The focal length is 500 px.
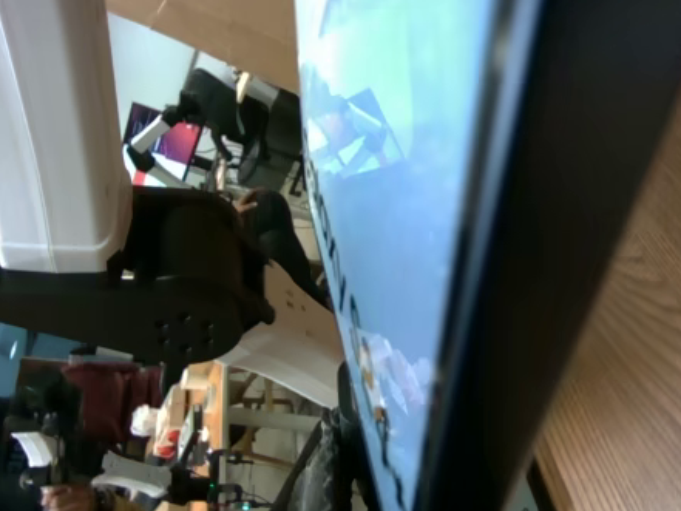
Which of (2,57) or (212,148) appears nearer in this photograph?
(2,57)

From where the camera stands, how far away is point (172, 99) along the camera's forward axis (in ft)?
10.74

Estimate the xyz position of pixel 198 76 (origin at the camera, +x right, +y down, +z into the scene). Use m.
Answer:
(-0.848, -1.077, 3.082)

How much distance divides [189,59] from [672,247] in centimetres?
333.8

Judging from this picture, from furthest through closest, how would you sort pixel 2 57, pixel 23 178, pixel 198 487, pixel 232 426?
pixel 232 426
pixel 198 487
pixel 23 178
pixel 2 57

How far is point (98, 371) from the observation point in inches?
89.81

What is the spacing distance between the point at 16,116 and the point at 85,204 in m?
0.05

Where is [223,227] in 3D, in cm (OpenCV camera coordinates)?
(-7.2, -1.7, 31.8)

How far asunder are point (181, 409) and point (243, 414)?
0.23 metres

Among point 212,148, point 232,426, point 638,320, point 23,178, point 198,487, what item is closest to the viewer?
point 23,178

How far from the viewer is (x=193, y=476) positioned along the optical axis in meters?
1.36

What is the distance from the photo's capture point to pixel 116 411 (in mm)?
2191

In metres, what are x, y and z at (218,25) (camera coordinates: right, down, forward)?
(-0.167, -0.318, 0.706)

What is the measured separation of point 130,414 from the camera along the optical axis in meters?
2.19

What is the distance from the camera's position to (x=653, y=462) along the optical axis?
14.96 inches

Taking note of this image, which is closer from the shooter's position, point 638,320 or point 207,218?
point 207,218

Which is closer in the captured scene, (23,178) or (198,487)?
(23,178)

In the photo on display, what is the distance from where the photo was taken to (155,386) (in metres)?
2.27

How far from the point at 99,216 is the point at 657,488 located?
435 mm

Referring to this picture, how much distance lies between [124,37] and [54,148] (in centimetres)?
336.9

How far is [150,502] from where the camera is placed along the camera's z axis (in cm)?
134.4

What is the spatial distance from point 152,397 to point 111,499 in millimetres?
1034

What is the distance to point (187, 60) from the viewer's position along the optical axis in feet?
10.67
